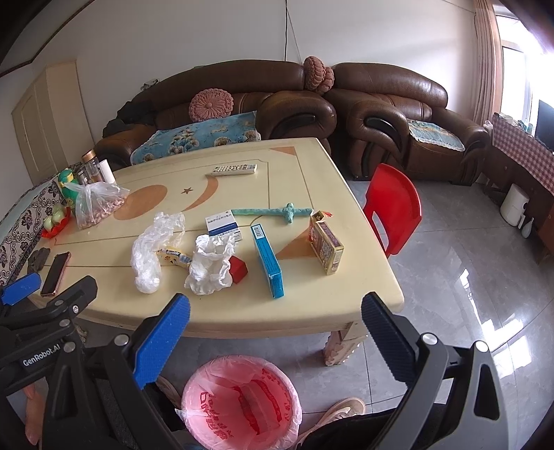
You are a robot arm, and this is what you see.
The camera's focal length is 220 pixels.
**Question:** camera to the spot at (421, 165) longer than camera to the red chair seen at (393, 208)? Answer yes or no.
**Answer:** yes

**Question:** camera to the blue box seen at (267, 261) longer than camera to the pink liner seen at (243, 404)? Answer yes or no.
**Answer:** no

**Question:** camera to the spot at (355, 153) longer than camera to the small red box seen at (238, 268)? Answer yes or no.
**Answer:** yes

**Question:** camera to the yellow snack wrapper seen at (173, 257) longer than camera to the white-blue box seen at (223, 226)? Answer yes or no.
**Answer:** no

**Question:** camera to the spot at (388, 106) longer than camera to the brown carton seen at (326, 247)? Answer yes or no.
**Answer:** yes

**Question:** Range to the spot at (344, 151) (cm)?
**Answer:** 141.0 cm

